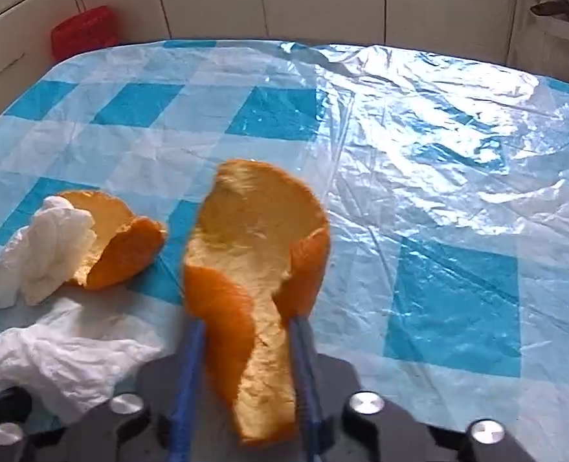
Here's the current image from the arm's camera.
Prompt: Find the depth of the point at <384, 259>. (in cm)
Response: Around 16.1 cm

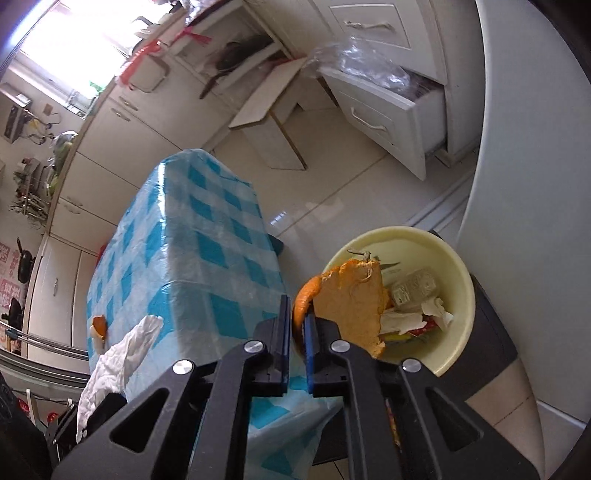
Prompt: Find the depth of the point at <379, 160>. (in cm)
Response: Around 61.8 cm

